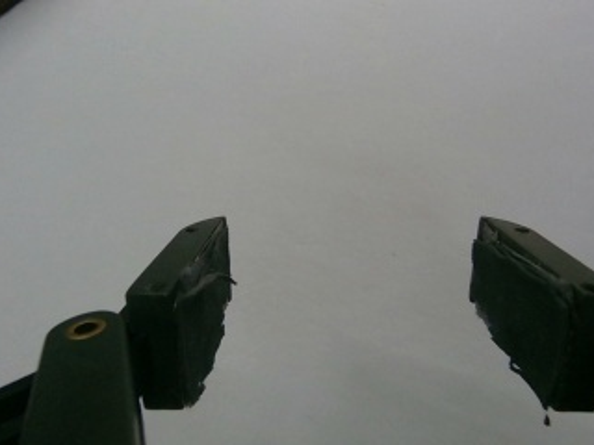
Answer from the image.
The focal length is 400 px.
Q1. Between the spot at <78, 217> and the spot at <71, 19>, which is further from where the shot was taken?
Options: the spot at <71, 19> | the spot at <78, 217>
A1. the spot at <71, 19>

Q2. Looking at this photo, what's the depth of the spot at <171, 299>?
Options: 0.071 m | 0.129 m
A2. 0.071 m

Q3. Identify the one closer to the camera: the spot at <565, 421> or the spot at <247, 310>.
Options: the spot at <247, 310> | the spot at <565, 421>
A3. the spot at <565, 421>

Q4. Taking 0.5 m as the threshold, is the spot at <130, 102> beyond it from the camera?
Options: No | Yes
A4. No

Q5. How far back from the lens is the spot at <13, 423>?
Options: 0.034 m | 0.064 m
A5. 0.064 m

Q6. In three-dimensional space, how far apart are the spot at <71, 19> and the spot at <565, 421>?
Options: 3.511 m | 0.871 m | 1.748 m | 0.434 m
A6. 0.434 m

